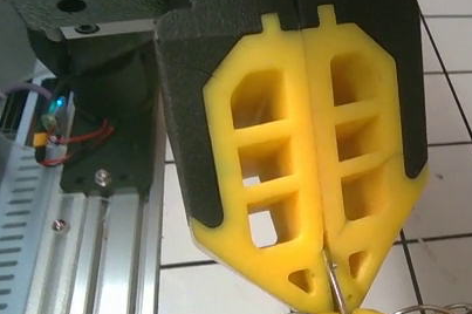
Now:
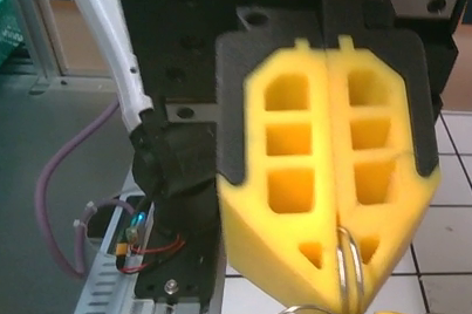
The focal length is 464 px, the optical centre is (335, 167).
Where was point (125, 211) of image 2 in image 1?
[42, 97]
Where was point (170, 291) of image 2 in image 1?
[102, 182]
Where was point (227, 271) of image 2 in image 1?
[167, 157]
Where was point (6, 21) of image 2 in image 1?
out of view
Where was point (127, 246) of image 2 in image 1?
[46, 136]
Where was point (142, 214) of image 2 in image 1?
[61, 100]
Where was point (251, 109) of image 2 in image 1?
moved
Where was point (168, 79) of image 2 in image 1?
moved
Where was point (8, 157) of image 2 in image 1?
out of view
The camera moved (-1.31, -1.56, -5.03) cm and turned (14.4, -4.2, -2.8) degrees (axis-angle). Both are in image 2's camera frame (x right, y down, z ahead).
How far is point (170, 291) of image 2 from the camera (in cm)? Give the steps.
Match in image 1: (102, 182)
Lens distortion: small
With the camera's turn undone = (102, 182) rotated by (-14.4, 4.2, 2.8) degrees = (132, 289)
Disparity in x = 132 - 170 = -38 px
Pixels from centre = 132 - 335 = -203 px
Depth = (focal length × move right - pixels from centre × move ahead) / disparity = (464 × (-1.31) - (-203) × (-5.03)) / (-38) = (-607.84 - 1021.09) / (-38) = -1628.93 / (-38) = 42.9 cm
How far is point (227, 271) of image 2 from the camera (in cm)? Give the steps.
Match in image 1: (167, 157)
Lens distortion: small
With the camera's turn undone = (167, 157) rotated by (-14.4, 4.2, 2.8) degrees = (199, 267)
Disparity in x = 199 - 227 = -28 px
Pixels from centre = 199 - 335 = -136 px
Depth = (focal length × move right - pixels from centre × move ahead) / disparity = (464 × (-1.31) - (-136) × (-5.03)) / (-28) = (-607.84 - 684.08) / (-28) = -1291.92 / (-28) = 46.1 cm
